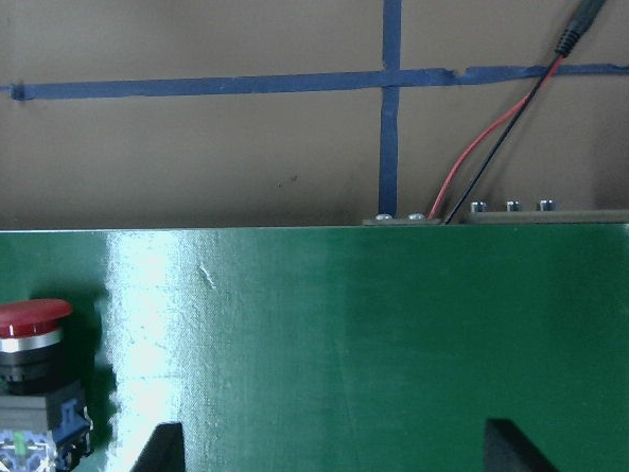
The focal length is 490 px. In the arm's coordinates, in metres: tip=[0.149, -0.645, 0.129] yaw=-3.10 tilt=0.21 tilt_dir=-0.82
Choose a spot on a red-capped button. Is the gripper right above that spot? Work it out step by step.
Red-capped button: at (22, 318)
Spot straight below the gripper: (341, 388)
Error right in the image ≈ -0.142 m
Error up in the image ≈ 0.035 m
Image right, in the arm's axes = (cos(yaw), sin(yaw)) = (cos(-3.10), sin(-3.10)) = (-0.999, -0.042)
Image up, in the arm's axes = (-sin(yaw), cos(yaw)) = (0.042, -0.999)
Move = error right × image right + error up × image up = -0.142 × (-0.999, -0.042) + 0.035 × (0.042, -0.999) = (0.143, -0.029) m
Target = tip + move = (0.149, -0.645) + (0.143, -0.029) = (0.292, -0.674) m
Distance to move = √(0.143² + (-0.029)²) = 0.146 m
Lined up (within 0.02 m)? 0.146 ≥ 0.02, so no
